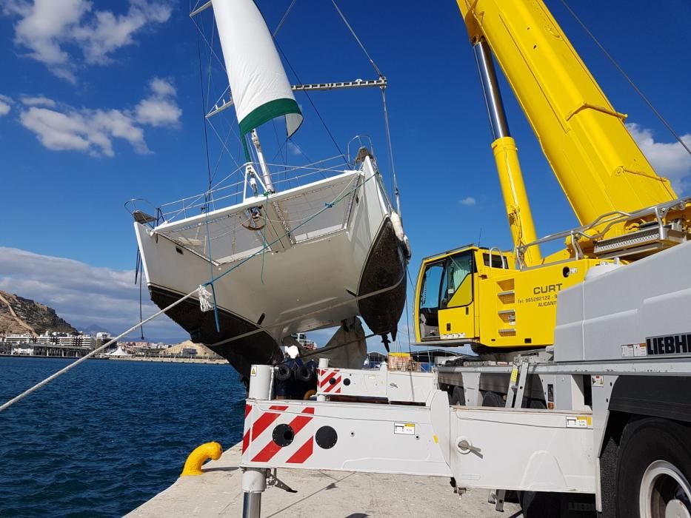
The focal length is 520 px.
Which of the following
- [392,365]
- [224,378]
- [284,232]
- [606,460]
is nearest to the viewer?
[606,460]

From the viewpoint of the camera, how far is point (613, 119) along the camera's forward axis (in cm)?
553

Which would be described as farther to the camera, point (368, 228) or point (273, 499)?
point (368, 228)

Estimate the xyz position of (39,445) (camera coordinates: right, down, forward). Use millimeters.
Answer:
(-6056, 3702, 10273)

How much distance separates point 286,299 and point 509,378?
32.4ft

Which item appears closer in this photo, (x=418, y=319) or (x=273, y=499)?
(x=273, y=499)

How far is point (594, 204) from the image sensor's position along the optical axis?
5281mm

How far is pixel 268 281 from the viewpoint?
13.4 meters

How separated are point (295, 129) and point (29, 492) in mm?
8661

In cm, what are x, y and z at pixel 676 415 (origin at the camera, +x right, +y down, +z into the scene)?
(133, 63, 208)

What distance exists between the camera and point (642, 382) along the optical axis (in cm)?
238

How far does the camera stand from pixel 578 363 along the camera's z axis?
319 cm

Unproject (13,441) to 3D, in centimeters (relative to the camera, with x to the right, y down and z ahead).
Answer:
(-680, 374, 1064)

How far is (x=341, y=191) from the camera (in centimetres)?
1120

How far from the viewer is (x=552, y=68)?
5.92 m

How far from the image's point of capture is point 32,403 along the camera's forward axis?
1798cm

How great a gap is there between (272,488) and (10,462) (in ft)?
20.3

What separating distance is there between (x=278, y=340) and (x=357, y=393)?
934 cm

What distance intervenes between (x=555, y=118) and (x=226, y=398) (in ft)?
75.1

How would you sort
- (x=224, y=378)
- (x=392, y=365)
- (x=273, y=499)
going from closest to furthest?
(x=273, y=499) → (x=392, y=365) → (x=224, y=378)

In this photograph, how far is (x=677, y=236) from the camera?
13.1 feet

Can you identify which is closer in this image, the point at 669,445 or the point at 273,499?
the point at 669,445

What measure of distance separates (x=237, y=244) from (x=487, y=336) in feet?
25.8
